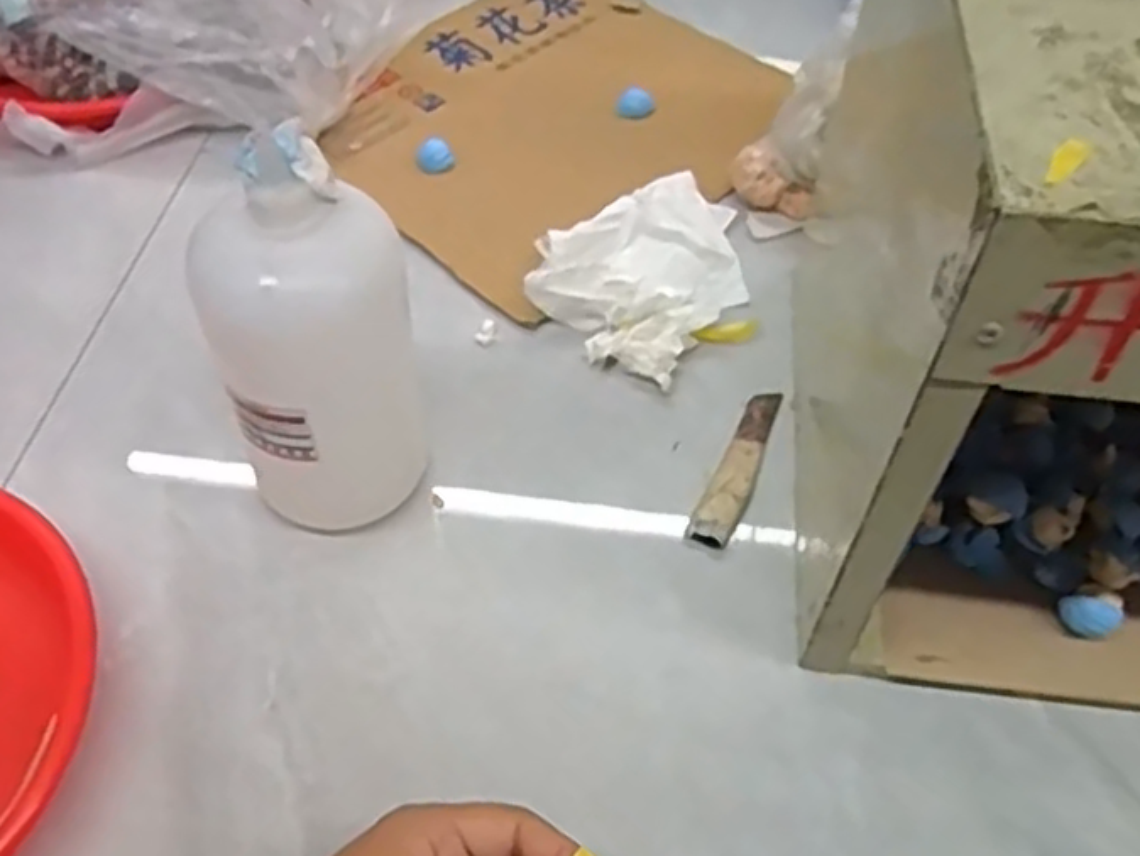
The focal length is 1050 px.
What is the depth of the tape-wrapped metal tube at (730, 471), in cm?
58.8
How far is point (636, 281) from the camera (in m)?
0.65
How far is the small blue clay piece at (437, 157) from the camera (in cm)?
75.1
